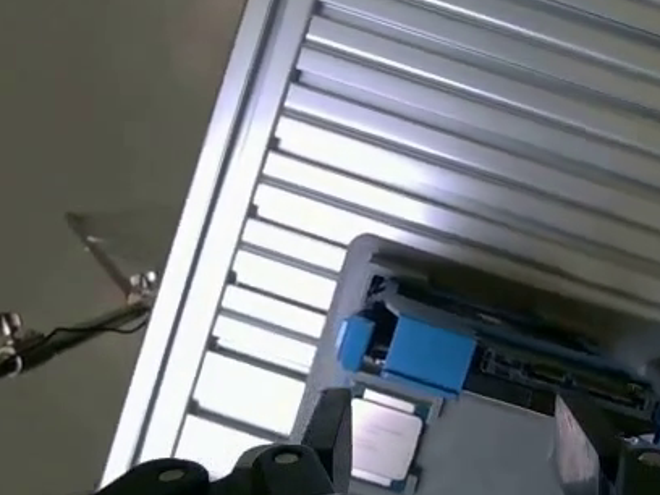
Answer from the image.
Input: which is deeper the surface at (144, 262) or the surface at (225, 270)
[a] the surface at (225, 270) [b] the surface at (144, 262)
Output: b
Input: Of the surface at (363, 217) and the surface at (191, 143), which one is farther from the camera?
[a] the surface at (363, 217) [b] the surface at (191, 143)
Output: b
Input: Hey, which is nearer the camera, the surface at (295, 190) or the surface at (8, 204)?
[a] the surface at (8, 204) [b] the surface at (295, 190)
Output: b
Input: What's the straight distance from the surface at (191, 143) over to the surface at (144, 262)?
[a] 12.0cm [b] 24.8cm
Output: b
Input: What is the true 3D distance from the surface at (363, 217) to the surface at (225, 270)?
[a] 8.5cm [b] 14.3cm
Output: a
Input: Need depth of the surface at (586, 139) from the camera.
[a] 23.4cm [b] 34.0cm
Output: b
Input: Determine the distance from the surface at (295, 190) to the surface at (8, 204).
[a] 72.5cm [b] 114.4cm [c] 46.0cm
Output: b
